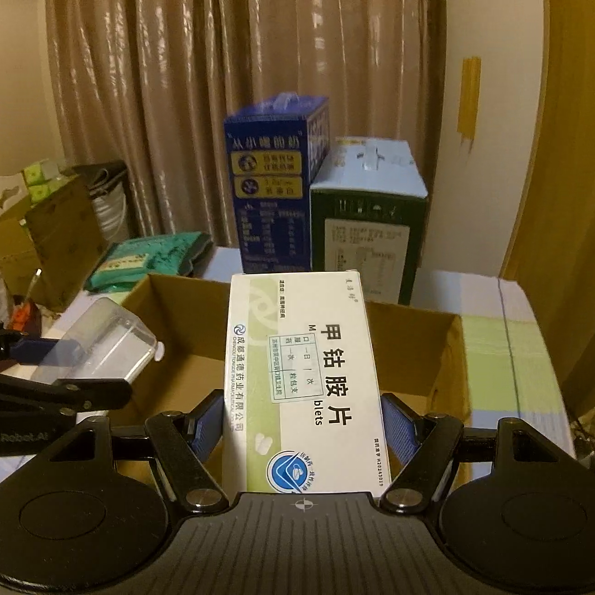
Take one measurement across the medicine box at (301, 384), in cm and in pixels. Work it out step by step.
True span ≈ 6.4 cm
Edge pixels: (224, 384), (377, 384)
Apparent span = 377 − 224 = 153 px
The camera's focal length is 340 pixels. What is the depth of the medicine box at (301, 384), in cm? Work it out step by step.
Distance from the camera = focal length × true span ÷ apparent span = 340 × 6.4 ÷ 153 = 14.2 cm
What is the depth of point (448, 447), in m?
0.07
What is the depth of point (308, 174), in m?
0.34
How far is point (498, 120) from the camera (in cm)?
51.4
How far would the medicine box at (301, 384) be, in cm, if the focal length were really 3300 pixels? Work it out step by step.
Distance from the camera = focal length × true span ÷ apparent span = 3300 × 6.4 ÷ 153 = 138.0 cm
